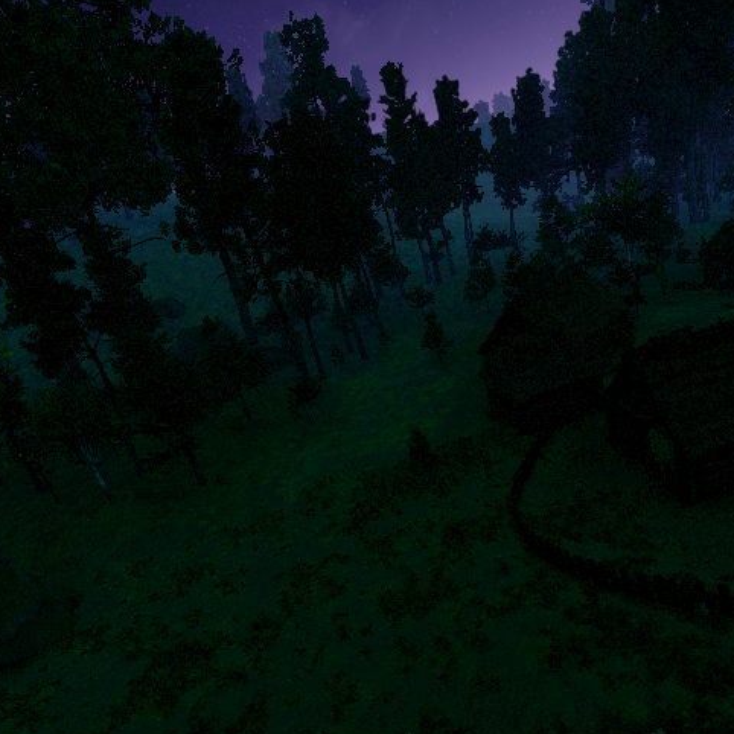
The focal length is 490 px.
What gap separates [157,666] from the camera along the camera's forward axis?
22.6 metres

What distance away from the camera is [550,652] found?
16.5 meters

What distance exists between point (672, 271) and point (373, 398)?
47.9 metres

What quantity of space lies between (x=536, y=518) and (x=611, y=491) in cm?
559

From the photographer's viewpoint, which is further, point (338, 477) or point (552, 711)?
point (338, 477)

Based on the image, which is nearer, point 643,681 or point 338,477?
point 643,681

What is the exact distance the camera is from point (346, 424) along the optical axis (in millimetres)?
48388

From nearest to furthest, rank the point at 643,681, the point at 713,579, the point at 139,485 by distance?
the point at 643,681 < the point at 713,579 < the point at 139,485

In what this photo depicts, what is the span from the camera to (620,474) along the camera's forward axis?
30059 mm

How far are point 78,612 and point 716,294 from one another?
65592mm

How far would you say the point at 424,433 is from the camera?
1614 inches

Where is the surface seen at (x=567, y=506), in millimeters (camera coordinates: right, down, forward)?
(11734, 8355, 28284)

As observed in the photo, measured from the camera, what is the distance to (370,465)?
3830cm

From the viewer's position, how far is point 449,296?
80876 millimetres

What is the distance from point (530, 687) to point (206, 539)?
25.3 m

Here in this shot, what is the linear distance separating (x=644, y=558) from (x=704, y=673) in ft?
25.5

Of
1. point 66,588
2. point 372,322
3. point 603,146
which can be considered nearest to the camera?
point 66,588

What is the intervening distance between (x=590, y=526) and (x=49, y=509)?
4293cm

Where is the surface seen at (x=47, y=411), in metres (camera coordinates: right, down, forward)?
(-25.15, 3.74, 37.51)

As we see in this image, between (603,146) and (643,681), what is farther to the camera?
(603,146)

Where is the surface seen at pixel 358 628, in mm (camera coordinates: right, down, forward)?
(-415, 12471, 21987)

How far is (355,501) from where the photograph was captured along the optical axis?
33.5 meters

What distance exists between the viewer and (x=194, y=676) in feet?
70.0
